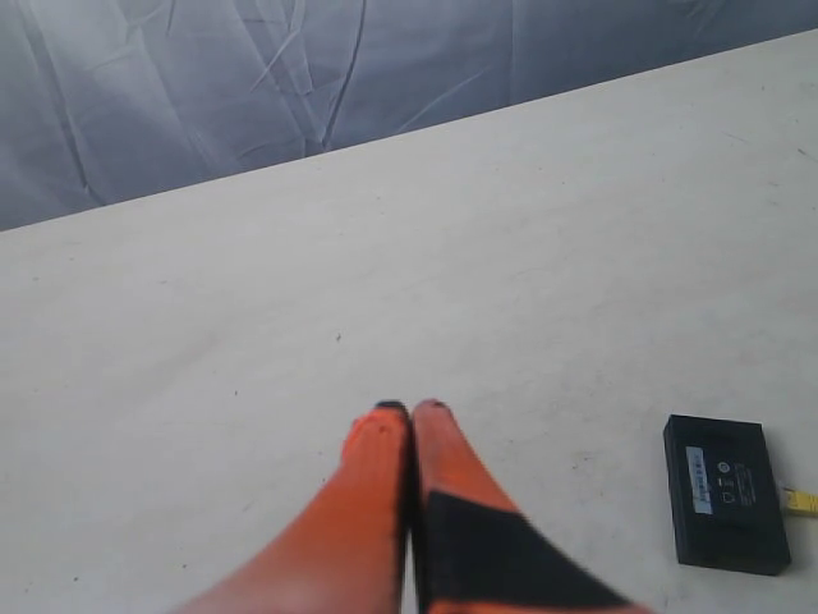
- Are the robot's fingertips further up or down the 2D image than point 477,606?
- Up.
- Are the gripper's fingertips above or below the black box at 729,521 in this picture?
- Above.
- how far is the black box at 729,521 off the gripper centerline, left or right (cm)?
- 17.5 cm to the right.
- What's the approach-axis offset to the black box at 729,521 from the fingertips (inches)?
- 7.1 in.
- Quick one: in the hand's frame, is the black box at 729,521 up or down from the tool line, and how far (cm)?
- 17.6 cm down.
